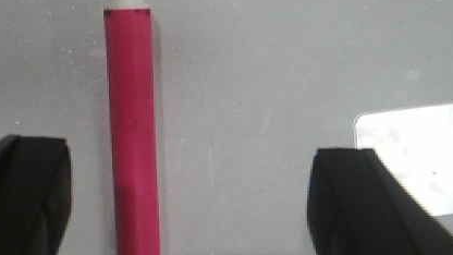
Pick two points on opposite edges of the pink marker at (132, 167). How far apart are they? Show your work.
Real size ≈ 1.4 cm
Edge pixels: (113, 168), (156, 166)
Apparent size = √((156 − 113)² + (168 − 166)²) = 43 px
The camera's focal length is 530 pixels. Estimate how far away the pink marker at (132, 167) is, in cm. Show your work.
Distance from the camera = focal length × real size / apparent size = 530 × 1.4 / 43 = 17.3 cm
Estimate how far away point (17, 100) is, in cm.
18.8
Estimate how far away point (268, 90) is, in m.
0.19
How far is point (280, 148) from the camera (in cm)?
19.2
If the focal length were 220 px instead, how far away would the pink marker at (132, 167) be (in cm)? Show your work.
Distance from the camera = focal length × real size / apparent size = 220 × 1.4 / 43 = 7.2 cm
